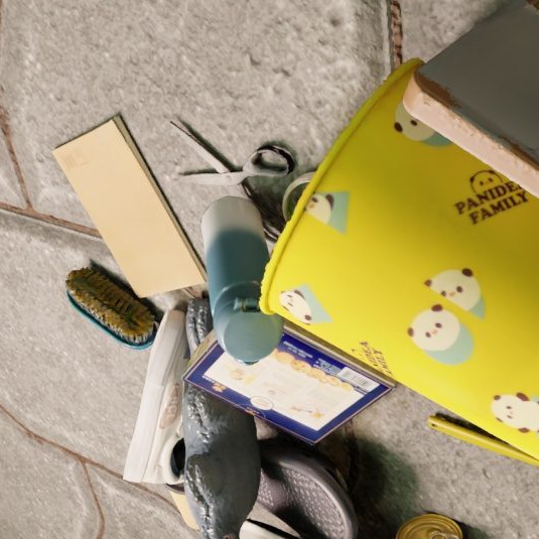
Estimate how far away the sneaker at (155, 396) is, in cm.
118.3
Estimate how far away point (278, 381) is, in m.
0.980
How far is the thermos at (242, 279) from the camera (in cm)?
86.8
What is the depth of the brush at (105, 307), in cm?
121.3
